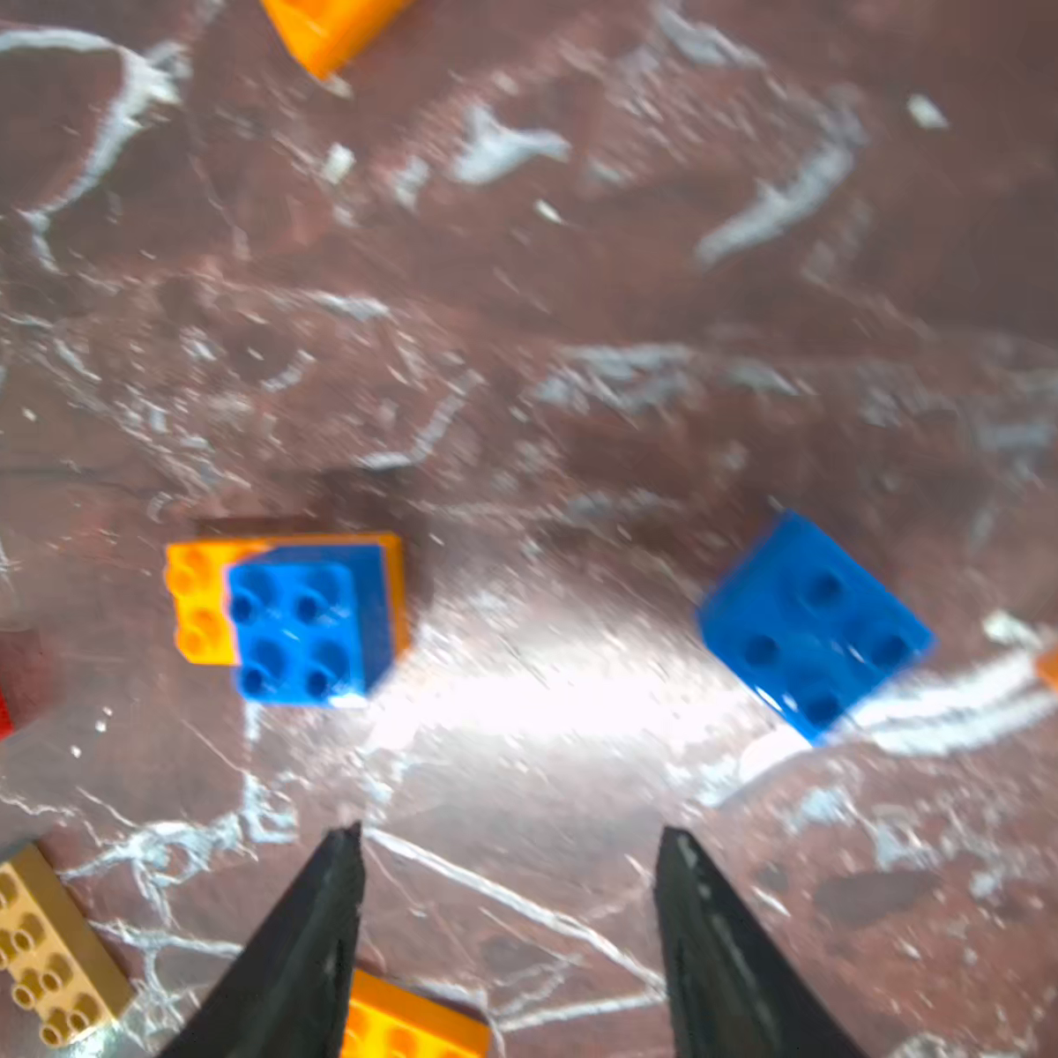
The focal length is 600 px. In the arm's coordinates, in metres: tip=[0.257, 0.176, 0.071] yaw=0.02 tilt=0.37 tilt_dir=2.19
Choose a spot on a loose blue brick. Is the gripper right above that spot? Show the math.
Loose blue brick: at (812, 628)
Spot straight below the gripper: (560, 688)
Offset right in the picture ≈ 0.053 m
Offset up in the picture ≈ 0.027 m
Picture right, in the arm's axes = (cos(yaw), sin(yaw)) = (cos(0.02), sin(0.02)) = (1.000, 0.020)
Picture up, in the arm's axes = (-sin(yaw), cos(yaw)) = (-0.020, 1.000)
Move = offset right × picture right + offset up × picture up = 0.053 × (1.000, 0.020) + 0.027 × (-0.020, 1.000) = (0.052, 0.028) m
New position = tip + move = (0.257, 0.176) + (0.052, 0.028) = (0.309, 0.204) m
Length of the move = √(0.052² + 0.028²) = 0.059 m
Lined up (within 0.02 m)? 0.059 ≥ 0.02, so no
